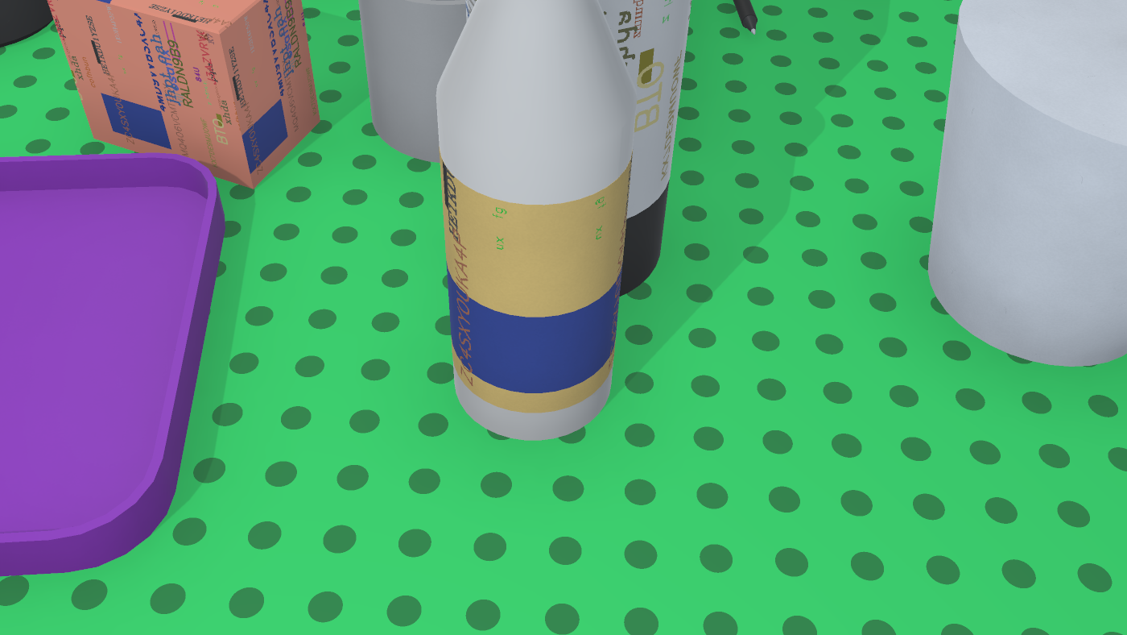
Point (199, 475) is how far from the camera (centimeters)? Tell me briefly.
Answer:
Depth: 36.9 cm.
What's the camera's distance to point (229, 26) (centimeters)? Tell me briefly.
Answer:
Maybe 42.1 cm.
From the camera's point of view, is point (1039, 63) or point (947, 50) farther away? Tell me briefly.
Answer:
I'd go with point (947, 50).
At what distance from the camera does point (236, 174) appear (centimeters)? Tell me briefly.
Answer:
Depth: 46.9 cm.
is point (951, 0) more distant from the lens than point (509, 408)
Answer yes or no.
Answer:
Yes
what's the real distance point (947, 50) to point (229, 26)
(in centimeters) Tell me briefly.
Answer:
roughly 35.2 cm
